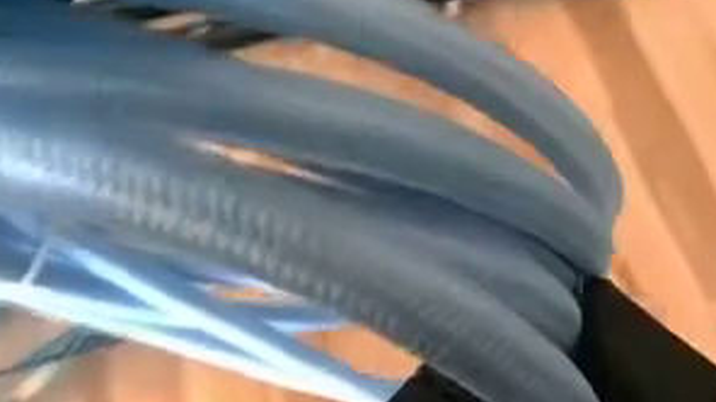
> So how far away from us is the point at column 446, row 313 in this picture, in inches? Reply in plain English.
Looking through the camera, the point at column 446, row 313 is about 3.0 in away.
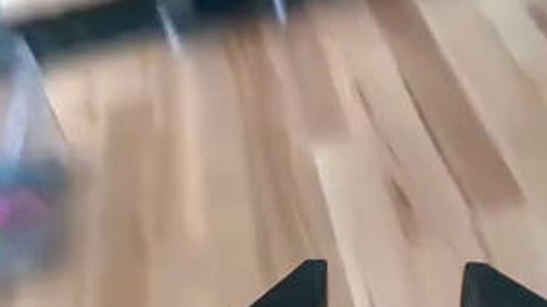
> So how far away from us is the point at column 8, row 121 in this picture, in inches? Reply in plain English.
Looking through the camera, the point at column 8, row 121 is about 22.3 in away.
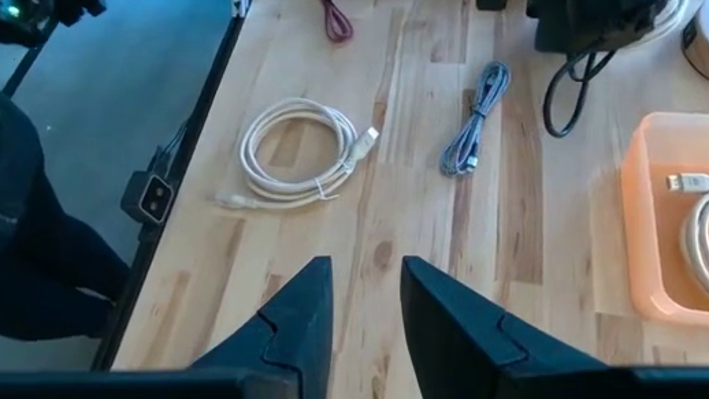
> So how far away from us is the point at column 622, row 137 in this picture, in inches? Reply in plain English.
Looking through the camera, the point at column 622, row 137 is about 19.3 in away.
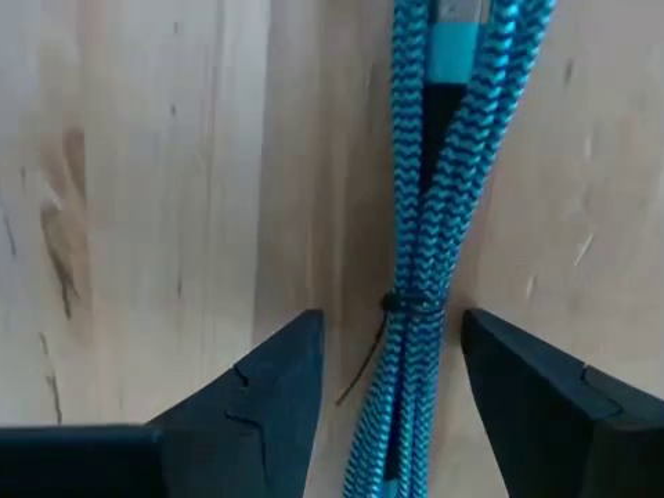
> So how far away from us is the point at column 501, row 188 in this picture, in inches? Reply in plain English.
Looking through the camera, the point at column 501, row 188 is about 3.7 in away.
